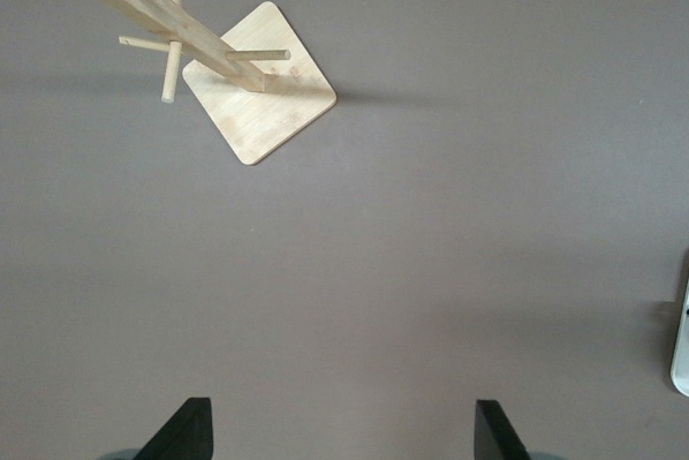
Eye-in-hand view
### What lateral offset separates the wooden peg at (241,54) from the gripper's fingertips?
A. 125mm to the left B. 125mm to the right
A

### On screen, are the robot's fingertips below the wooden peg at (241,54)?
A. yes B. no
A

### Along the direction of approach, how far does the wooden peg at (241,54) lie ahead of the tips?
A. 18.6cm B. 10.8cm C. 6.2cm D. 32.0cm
D

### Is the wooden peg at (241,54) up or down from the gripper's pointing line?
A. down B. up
B

